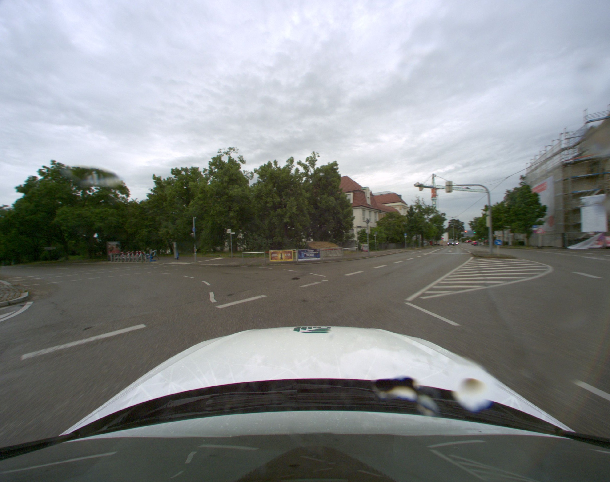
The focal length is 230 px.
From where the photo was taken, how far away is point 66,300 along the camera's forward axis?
7.03 metres

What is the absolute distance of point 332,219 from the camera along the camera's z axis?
29.5 metres

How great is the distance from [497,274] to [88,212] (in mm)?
40642

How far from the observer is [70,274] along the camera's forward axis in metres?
14.2

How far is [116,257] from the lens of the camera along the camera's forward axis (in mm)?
26761

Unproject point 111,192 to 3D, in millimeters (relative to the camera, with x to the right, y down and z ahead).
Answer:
(-27660, -6468, 31972)

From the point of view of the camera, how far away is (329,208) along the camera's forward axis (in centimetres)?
2966

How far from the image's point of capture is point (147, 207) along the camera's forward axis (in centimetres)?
3141

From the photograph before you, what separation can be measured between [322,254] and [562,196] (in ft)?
114

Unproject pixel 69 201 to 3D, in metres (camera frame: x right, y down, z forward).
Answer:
(-31.91, -4.99, 30.33)

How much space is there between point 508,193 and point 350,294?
61.1m

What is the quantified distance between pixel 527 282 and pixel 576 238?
3578 centimetres

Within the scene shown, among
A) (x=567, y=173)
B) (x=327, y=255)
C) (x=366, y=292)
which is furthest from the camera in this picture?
(x=567, y=173)

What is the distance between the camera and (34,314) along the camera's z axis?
18.3 feet

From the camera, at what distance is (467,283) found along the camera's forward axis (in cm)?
739

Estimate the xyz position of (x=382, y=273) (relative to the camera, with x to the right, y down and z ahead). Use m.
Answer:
(3.27, 1.48, 10.22)

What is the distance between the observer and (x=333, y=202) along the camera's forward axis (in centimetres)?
2884

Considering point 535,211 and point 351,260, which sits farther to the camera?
point 535,211

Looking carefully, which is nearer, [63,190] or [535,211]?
[63,190]

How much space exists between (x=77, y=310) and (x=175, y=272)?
8.06m

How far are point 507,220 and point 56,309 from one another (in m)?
55.8

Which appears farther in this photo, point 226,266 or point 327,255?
point 327,255

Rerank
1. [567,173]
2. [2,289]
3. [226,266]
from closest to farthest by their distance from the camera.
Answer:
1. [2,289]
2. [226,266]
3. [567,173]
